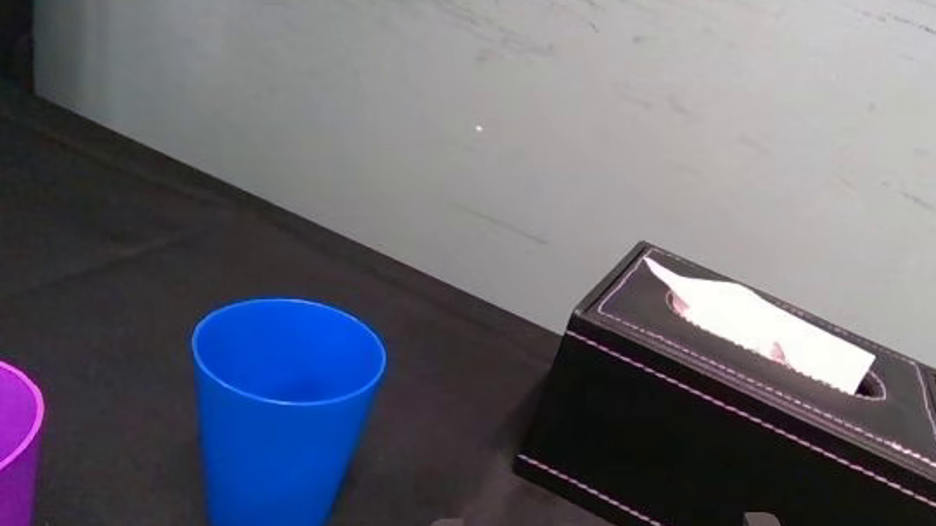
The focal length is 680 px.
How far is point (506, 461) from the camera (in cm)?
34.5
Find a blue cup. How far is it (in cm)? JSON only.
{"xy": [289, 369], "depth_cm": 27.2}
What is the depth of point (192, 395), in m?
0.315
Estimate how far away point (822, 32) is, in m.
0.578
